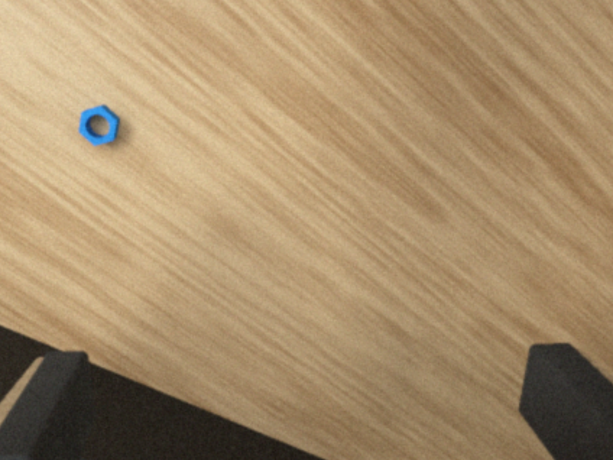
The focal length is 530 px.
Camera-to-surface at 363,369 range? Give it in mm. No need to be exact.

Close to 246 millimetres.

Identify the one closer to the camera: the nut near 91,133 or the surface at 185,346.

That would be the nut near 91,133.

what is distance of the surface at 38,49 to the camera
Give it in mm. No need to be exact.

Close to 182 millimetres.

